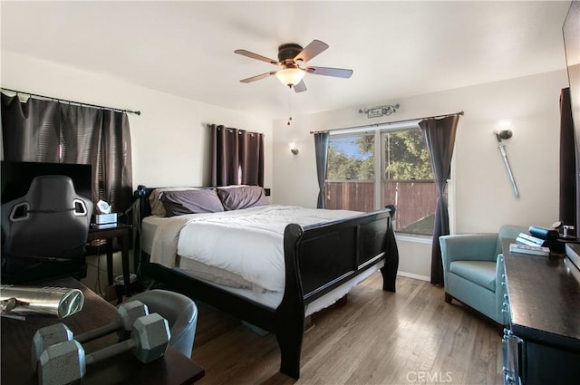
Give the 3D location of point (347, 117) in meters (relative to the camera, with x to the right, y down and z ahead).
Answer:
(0.88, -1.16, 4.29)

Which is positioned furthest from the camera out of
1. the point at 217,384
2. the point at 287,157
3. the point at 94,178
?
the point at 287,157

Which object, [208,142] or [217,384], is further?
[208,142]

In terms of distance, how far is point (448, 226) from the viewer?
3393 millimetres

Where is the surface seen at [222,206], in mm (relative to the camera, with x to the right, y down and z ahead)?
(-903, 194, 3730)

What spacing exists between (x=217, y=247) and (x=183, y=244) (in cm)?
48

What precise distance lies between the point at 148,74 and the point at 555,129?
4280 millimetres

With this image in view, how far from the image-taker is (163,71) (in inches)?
114

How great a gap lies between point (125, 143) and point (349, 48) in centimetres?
260

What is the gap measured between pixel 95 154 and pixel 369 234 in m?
2.99

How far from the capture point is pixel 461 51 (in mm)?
2418

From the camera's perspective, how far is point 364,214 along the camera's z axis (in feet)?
9.05

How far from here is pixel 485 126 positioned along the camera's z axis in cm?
321

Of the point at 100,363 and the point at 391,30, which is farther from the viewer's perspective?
the point at 391,30

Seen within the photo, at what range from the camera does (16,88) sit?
252 cm

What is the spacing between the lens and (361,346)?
2.15m

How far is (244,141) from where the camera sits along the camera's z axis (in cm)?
453

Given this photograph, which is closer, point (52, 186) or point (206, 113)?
point (52, 186)

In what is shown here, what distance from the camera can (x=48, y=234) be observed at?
2.04m

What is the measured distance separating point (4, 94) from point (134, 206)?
57.7 inches

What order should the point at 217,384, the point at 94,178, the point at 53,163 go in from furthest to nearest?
the point at 94,178, the point at 53,163, the point at 217,384

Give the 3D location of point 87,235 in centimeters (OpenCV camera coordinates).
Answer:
(-167, 36, 230)

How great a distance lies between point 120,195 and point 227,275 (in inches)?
72.9
